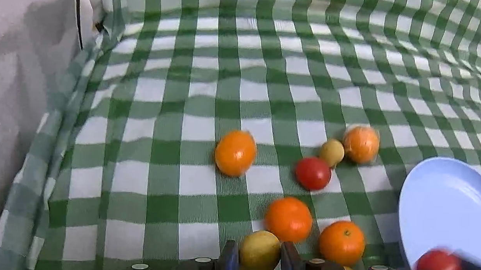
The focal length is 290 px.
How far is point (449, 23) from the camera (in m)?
0.454
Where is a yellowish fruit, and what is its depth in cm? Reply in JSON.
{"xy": [259, 250], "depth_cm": 14.3}
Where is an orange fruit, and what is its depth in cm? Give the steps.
Position in the image: (235, 151)
Edge pixels: (219, 169), (251, 136)
Span in the image = √((251 − 219)² + (169 − 136)²) = 46 px
Real span ≈ 4.2 cm
Depth = focal length × real span ÷ span in the image = 290 × 4.2 ÷ 46 = 26.5 cm
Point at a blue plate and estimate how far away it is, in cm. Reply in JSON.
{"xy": [448, 206], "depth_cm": 27.6}
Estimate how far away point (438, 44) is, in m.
0.493
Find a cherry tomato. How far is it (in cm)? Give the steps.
Position in the image: (312, 172)
Edge pixels: (295, 173), (330, 173)
Span in the image = 330 − 295 = 35 px
Real span ≈ 3.4 cm
Depth = focal length × real span ÷ span in the image = 290 × 3.4 ÷ 35 = 28.2 cm
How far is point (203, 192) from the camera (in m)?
0.254
